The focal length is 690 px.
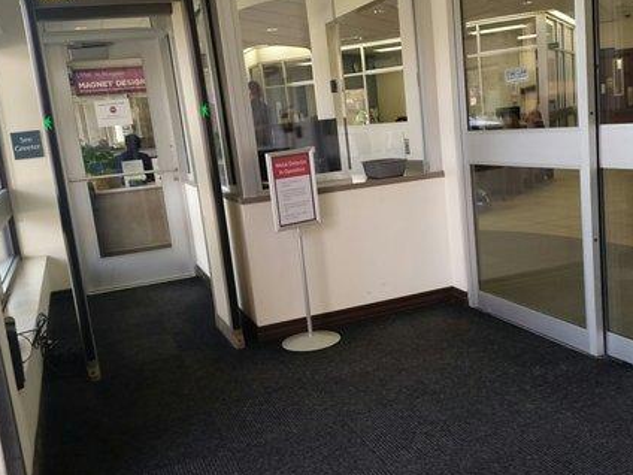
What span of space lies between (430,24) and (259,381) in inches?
103

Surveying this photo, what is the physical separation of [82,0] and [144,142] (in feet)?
7.75

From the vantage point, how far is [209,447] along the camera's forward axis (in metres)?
3.16

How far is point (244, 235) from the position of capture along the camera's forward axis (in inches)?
176

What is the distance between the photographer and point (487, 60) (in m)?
4.28

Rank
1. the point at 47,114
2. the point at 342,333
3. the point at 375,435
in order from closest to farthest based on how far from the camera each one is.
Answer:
the point at 375,435, the point at 47,114, the point at 342,333

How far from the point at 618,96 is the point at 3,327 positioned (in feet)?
9.69

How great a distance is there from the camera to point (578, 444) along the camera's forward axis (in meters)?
2.76

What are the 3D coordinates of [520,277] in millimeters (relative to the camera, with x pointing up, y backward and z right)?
(-262, -4457, 1350)

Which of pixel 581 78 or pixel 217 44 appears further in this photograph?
pixel 217 44

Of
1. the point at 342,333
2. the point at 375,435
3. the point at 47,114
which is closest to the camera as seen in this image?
the point at 375,435

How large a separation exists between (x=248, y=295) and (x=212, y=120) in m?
1.17

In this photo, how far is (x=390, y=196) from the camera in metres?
4.77

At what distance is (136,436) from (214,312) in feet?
6.62

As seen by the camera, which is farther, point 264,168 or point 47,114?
point 264,168

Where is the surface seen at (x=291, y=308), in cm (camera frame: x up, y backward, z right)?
(-48, -462, -16)

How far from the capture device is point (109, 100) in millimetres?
6272

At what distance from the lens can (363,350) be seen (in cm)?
418

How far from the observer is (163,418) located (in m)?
3.53

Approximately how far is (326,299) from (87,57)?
3236 mm

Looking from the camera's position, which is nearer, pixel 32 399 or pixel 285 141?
pixel 32 399

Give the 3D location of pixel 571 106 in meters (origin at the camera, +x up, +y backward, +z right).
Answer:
(0.69, -3.56, 1.35)

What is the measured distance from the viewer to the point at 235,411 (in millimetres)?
3512
